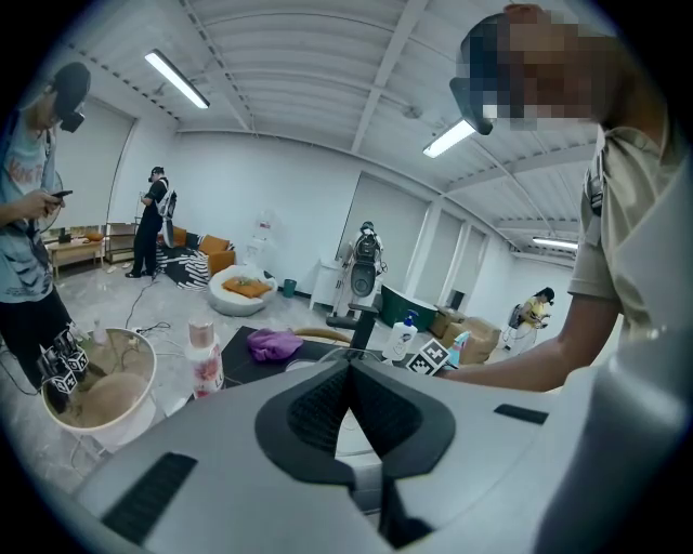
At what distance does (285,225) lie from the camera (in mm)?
2659

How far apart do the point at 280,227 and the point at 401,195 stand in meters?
2.354

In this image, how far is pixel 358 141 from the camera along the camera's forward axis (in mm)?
2011

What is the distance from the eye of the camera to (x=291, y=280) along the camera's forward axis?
2.755 metres

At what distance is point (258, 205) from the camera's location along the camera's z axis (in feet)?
8.220

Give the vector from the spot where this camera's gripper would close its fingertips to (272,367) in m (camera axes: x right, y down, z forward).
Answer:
(-0.210, 0.184, 0.277)

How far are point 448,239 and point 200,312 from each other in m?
4.483

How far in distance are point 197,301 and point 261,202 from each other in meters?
1.873

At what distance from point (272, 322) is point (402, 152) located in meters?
3.204

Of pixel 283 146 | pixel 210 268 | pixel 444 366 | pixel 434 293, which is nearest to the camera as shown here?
pixel 444 366

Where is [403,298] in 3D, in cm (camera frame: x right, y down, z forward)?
(88.4, 30.3, 251.2)

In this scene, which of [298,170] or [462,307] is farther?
[462,307]

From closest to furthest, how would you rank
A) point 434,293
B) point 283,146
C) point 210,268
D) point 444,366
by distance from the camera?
point 444,366
point 210,268
point 283,146
point 434,293

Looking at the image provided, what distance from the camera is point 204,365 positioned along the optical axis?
0.145 m

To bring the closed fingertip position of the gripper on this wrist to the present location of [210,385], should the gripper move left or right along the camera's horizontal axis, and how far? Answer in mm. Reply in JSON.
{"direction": "left", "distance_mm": 187}

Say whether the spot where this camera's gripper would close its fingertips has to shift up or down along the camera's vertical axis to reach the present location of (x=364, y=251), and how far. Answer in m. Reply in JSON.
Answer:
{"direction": "up", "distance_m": 0.404}

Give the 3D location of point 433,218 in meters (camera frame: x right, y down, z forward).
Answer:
(1.753, -1.249, 3.003)

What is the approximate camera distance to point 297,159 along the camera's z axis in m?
2.428

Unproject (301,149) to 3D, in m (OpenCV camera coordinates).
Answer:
(-0.812, -2.288, 2.394)

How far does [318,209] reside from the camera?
270.1 cm

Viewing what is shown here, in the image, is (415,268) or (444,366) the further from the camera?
(415,268)

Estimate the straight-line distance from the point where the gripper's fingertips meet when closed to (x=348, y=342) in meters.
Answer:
0.764

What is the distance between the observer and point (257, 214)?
2541 millimetres

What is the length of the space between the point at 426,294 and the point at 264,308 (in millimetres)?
3163

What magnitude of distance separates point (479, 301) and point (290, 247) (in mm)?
4654

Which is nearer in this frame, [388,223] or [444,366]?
[444,366]

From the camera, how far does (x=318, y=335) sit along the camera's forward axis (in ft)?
2.611
